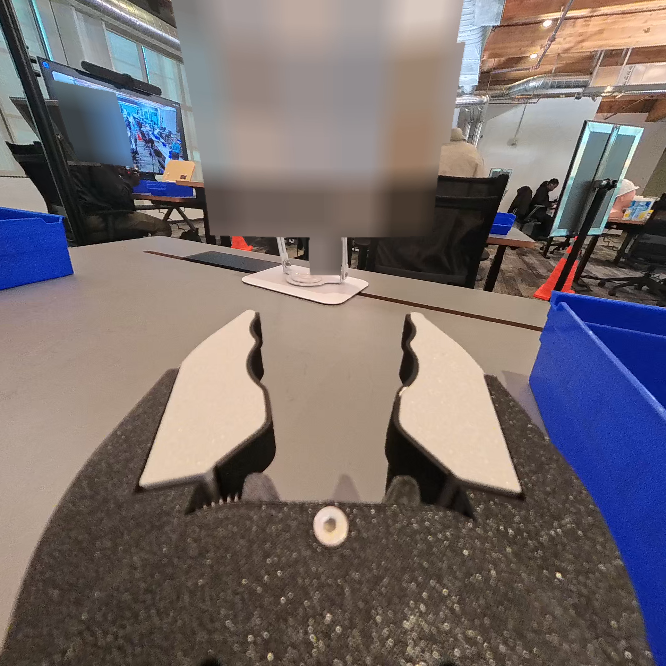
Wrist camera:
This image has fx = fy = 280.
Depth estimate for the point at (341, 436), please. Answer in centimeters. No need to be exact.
23
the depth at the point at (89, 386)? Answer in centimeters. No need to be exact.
26
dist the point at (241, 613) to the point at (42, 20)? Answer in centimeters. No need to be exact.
622
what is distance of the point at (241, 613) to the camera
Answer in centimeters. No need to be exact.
4
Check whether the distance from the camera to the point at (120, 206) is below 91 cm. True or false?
False.
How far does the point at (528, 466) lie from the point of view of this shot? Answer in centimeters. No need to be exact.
6
